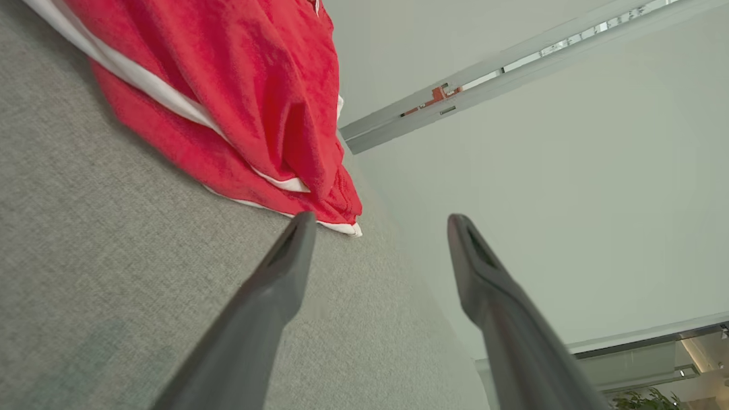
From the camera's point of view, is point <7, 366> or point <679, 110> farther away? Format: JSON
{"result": "point <679, 110>"}
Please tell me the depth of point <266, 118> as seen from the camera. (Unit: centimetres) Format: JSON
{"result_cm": 20.5}
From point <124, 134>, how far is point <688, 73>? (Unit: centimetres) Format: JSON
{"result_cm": 90.4}
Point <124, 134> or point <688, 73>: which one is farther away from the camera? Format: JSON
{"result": "point <688, 73>"}
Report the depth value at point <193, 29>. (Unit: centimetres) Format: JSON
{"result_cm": 16.0}
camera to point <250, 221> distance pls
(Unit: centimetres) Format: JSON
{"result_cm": 21.8}
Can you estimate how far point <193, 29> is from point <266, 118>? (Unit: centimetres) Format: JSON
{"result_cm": 6.0}
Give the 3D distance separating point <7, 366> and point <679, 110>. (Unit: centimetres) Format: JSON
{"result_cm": 97.8}
